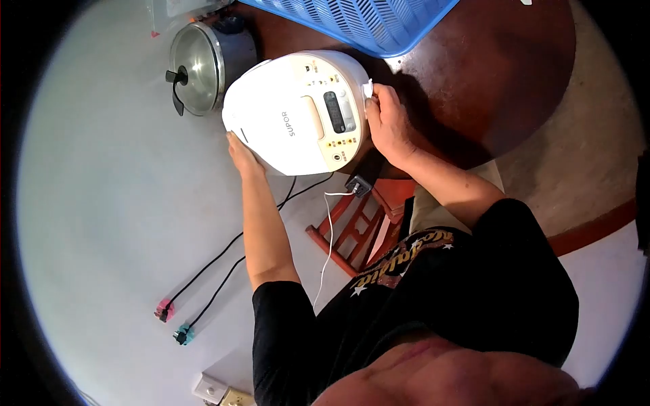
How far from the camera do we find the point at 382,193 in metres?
1.00

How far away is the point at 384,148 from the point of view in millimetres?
308

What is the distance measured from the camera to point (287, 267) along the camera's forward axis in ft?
1.20

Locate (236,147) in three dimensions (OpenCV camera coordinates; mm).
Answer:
(-211, -120, 398)

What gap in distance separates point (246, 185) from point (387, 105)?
300 millimetres

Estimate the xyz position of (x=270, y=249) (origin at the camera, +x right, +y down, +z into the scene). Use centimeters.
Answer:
(-11.7, 8.2, 35.5)

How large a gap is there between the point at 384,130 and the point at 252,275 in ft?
1.08

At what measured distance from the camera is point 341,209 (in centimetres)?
79.4

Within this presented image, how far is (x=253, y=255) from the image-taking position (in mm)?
347

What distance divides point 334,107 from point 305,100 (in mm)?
48

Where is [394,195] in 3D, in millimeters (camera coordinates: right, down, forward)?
(291, -41, 1000)

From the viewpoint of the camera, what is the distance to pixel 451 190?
28.8cm

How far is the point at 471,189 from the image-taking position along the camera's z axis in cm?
27.3

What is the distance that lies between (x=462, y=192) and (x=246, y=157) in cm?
40.8

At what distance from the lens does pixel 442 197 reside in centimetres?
30.9

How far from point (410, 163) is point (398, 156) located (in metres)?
0.02

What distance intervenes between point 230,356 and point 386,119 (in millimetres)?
730

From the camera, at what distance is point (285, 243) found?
38.7 centimetres
